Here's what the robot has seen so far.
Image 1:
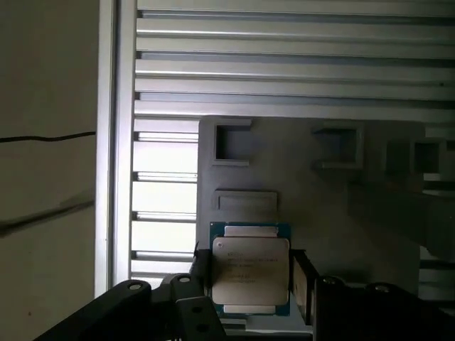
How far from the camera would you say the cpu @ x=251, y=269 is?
Roughly 0.154 m.
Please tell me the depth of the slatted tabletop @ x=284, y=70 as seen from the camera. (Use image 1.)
Its depth is about 0.272 m.
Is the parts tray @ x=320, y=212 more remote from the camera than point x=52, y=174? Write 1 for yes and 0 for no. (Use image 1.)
0
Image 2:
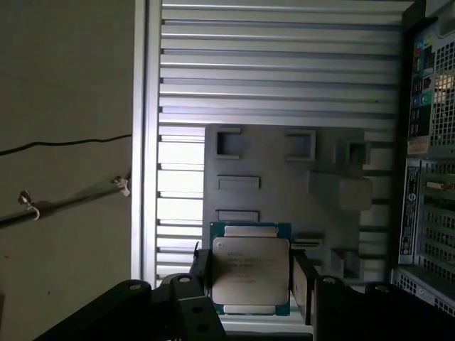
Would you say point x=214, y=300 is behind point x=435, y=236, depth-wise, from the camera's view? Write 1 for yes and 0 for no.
0
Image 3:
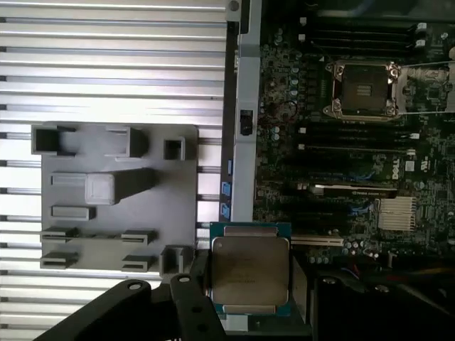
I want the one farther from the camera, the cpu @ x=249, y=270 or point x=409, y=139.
Point x=409, y=139, by depth.
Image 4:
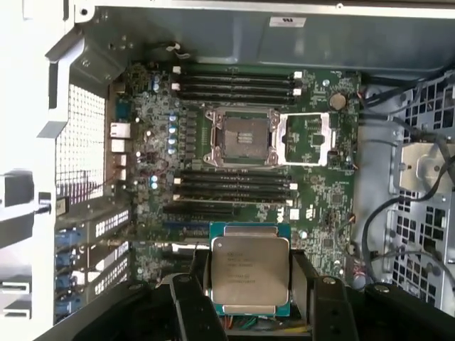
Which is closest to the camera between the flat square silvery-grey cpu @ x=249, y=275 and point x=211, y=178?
The flat square silvery-grey cpu @ x=249, y=275 is nearer the lens.
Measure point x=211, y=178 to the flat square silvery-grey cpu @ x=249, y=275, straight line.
Roughly 0.213 m.
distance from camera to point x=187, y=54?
Depth: 0.330 m.
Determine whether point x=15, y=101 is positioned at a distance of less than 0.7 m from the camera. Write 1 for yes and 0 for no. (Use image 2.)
0
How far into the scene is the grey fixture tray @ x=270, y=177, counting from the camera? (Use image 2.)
Somewhere near 0.385 m.
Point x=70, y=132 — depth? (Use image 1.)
Looks like 1.098 m.
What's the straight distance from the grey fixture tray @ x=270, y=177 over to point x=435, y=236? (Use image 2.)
0.213 m or so.
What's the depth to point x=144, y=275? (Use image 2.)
I'd estimate 0.403 m.
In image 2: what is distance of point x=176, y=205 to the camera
Estimated at 0.397 m.
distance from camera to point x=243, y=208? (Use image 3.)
Around 0.221 m.
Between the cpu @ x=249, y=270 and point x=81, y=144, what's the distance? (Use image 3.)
Around 0.331 m, point to point.
